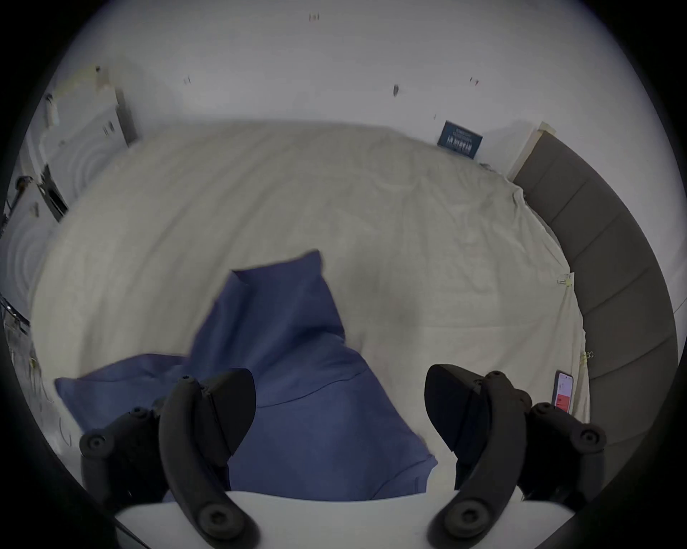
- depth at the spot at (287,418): 17.7 cm
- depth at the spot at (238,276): 25.2 cm
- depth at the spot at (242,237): 28.8 cm
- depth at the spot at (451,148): 66.2 cm
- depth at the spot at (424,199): 39.1 cm
